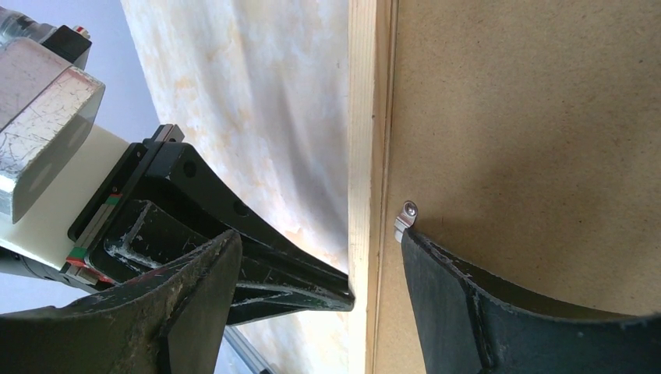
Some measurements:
Q1. Operator question: is the board seen at column 524, row 161 to the gripper's left in this view?
A: No B: Yes
A1. A

Q2. Depth of the board seen at column 524, row 161 from the viewer?
A: 4.0 inches B: 2.5 inches
A2. A

